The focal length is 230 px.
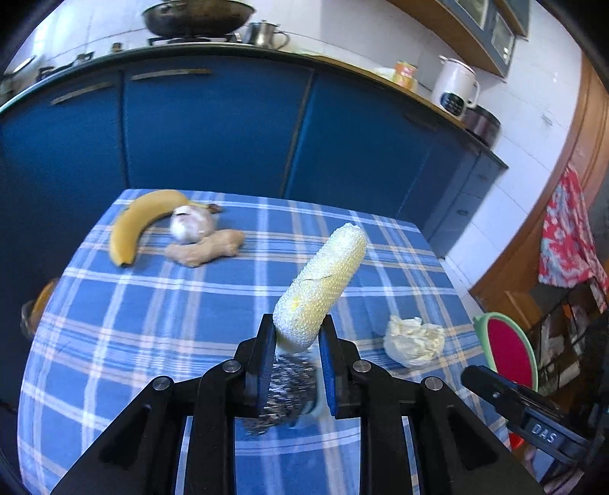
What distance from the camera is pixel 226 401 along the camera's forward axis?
6.1 centimetres

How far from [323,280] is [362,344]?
141 millimetres

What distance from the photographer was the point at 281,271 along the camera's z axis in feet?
0.86

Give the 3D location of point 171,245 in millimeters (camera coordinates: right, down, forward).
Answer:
(-138, -16, 227)

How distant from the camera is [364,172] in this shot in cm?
62.0

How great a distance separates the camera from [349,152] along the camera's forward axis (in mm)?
553

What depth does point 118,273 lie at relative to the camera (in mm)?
202

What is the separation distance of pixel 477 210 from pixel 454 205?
355 mm

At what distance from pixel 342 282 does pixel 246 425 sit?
107 millimetres

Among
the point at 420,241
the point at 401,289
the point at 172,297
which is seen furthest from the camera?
the point at 420,241

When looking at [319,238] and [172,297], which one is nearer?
[172,297]

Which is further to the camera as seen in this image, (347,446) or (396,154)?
(396,154)

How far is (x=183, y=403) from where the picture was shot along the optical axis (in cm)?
6.3

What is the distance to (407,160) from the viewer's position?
0.64 m

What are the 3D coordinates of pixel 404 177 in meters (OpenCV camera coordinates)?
(0.351, -0.277, 0.692)

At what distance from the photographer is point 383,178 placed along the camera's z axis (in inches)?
26.15

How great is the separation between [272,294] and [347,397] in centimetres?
17.6
